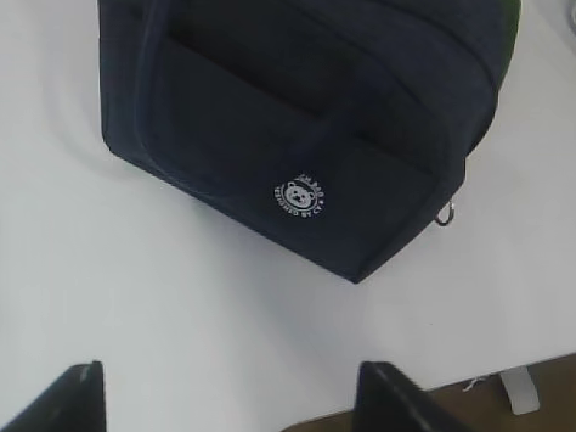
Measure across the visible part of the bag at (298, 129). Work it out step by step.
Actual size ≈ 26.1 cm
Edges: (101, 129), (487, 129)
Size in the image = 487 - 101 = 386 px
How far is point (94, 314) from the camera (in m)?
0.413
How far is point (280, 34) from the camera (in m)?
0.316
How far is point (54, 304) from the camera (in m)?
0.415
